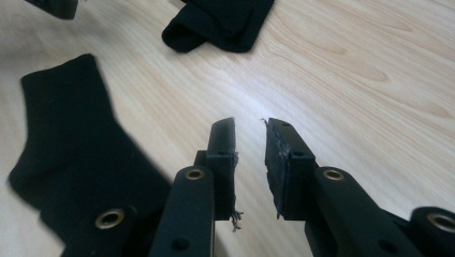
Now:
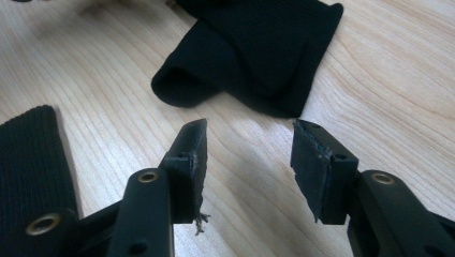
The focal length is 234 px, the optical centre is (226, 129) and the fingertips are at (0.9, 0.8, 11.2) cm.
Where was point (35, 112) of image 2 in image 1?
[83, 61]
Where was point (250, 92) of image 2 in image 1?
[220, 39]
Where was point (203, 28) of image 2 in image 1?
[191, 6]
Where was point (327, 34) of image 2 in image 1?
[266, 7]
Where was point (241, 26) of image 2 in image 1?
[216, 3]
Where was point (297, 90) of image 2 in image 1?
[248, 36]
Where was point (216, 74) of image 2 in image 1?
[200, 29]
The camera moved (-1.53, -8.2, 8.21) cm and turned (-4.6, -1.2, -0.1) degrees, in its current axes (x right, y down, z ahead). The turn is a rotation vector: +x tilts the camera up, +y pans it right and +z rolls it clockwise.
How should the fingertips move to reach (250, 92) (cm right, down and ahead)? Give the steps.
Same point in image 1: (220, 39)
Lens distortion: small
Without the rotation = (220, 39) rotated by (4.6, 1.2, 0.1) degrees = (225, 17)
Shift in y = 17 − 92 = -75 px
Pixels from centre = 17 − 129 = -112 px
Depth = (focal length × move down − pixels from centre × move ahead) / shift = (234 × (-8.2) − (-112) × 8.21) / (-75) = (-1918.8 − (-919.52)) / (-75) = -999.28 / (-75) = 13.3 cm
Right of the camera = (x − centre x) × depth / focal length = (250 − 226) × 13.3 / 234 = 1.4 cm
Down from the camera = (y − centre y) × depth / focal length = (92 − 129) × 13.3 / 234 = -2.1 cm
Offset = (right, down, depth) − fingertips = (1.4, -2.1, 13.3) − (0.9, 0.8, 11.2) = (0.5, -2.9, 2.1) cm
If I closed now, would that point be between the fingertips? no
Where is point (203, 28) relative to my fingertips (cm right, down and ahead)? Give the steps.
Same point in image 1: (191, 6)
Lens distortion: small
Without the rotation = (191, 6) rotated by (4.6, 1.2, 0.1) degrees = (195, -19)
Shift in y = -19 − 28 = -47 px
Pixels from centre = -19 − 129 = -148 px
Depth = (focal length × move down − pixels from centre × move ahead) / shift = (234 × (-8.2) − (-148) × 8.21) / (-47) = (-1918.8 − (-1215.08)) / (-47) = -703.72 / (-47) = 15.0 cm
Right of the camera = (x − centre x) × depth / focal length = (203 − 226) × 15.0 / 234 = -1.5 cm
Down from the camera = (y − centre y) × depth / focal length = (28 − 129) × 15.0 / 234 = -6.5 cm
Offset = (right, down, depth) − fingertips = (-1.5, -6.5, 15.0) − (0.9, 0.8, 11.2) = (-2.4, -7.3, 3.8) cm
If I closed now, would that point be between the fingertips? no
